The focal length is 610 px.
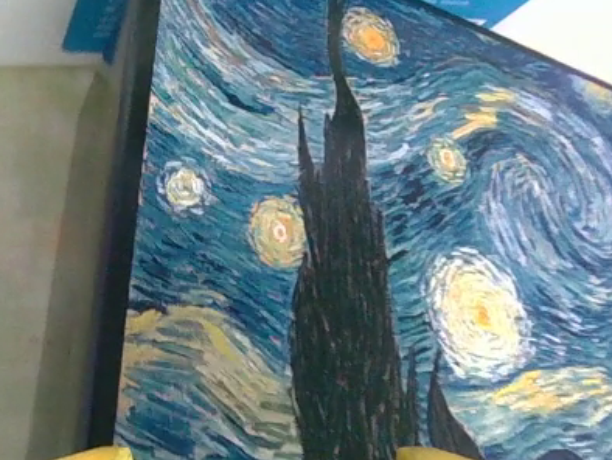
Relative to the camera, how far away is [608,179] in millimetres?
191

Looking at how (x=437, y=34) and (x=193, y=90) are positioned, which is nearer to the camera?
(x=193, y=90)

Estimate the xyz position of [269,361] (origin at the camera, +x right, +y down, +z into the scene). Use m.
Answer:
(-0.007, 0.025, 0.114)

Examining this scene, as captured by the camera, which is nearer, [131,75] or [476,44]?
[131,75]

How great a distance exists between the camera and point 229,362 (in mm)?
109

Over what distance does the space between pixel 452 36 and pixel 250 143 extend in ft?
0.259

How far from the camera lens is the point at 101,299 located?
10.3 centimetres

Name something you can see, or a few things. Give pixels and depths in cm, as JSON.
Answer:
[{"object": "tin box", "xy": [457, 311], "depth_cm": 14.2}]

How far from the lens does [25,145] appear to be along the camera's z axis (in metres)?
0.188

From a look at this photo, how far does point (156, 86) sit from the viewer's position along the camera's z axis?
12.1cm

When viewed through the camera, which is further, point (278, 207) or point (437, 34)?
point (437, 34)

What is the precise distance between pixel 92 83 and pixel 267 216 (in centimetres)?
11.6

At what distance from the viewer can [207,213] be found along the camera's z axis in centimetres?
11.8

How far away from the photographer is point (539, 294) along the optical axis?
0.158 m

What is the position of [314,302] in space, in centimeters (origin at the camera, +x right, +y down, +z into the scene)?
(0.1, 1.5, 12.3)

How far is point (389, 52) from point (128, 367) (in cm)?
10.4

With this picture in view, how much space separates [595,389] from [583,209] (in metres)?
0.051

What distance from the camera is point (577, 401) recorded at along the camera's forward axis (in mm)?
153
